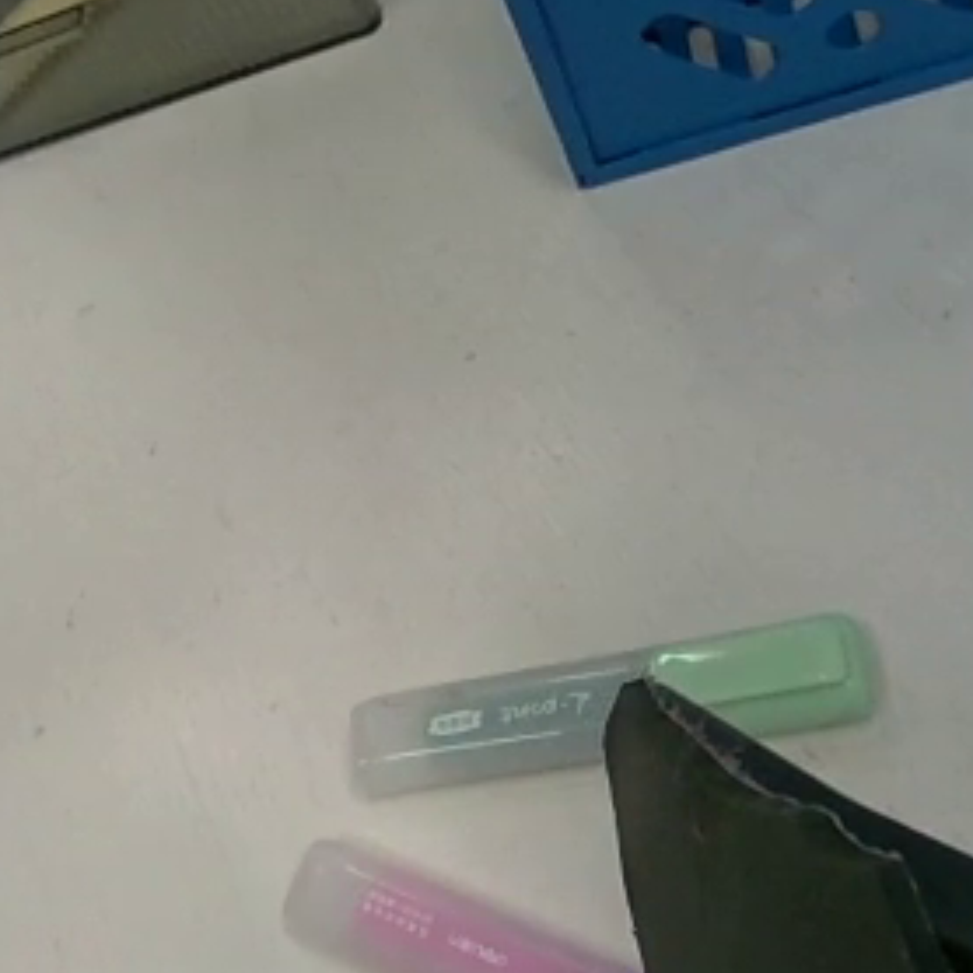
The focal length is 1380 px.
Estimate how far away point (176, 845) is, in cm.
35.2
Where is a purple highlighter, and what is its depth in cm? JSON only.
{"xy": [372, 908], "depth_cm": 31.4}
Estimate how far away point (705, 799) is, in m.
0.117
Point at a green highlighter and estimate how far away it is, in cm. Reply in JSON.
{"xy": [799, 677], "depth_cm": 29.0}
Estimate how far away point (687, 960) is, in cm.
12.2
